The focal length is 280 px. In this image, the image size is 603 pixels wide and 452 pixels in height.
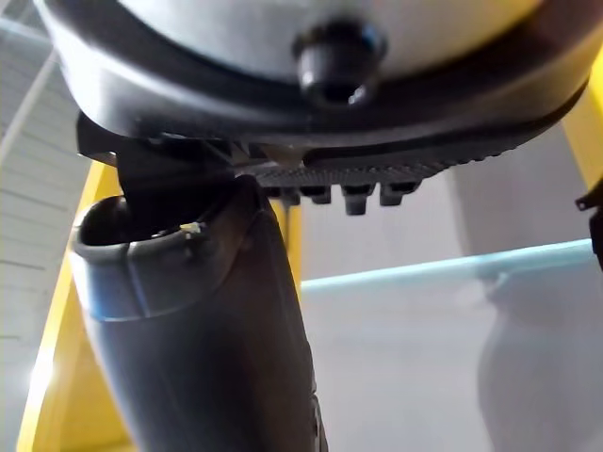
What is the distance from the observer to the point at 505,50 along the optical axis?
52mm

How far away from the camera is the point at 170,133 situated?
63mm

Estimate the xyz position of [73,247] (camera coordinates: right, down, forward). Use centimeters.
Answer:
(-5.1, 0.4, 6.2)

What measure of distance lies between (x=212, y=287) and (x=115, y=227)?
1.23 inches

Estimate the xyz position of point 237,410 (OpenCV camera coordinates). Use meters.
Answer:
(-0.017, 0.044, 0.069)

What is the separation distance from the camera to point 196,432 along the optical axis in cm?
6.9

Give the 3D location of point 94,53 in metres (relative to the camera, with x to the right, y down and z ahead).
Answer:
(-0.040, -0.033, 0.053)

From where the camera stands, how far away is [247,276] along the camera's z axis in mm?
71

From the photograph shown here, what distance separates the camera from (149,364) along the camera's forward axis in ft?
0.21

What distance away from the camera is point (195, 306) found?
0.203 ft

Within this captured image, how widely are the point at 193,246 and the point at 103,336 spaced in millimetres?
29

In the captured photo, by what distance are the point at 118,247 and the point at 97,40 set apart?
0.04 metres

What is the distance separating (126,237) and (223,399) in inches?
1.81

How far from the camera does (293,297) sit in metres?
0.09

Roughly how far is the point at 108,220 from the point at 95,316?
23 mm

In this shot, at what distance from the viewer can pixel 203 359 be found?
64mm

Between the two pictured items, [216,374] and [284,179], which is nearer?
[216,374]

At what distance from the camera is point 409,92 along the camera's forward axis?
2.24 inches

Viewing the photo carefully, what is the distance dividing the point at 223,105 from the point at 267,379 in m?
0.07

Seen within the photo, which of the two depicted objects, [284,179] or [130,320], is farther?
[284,179]

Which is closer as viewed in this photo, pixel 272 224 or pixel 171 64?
pixel 171 64
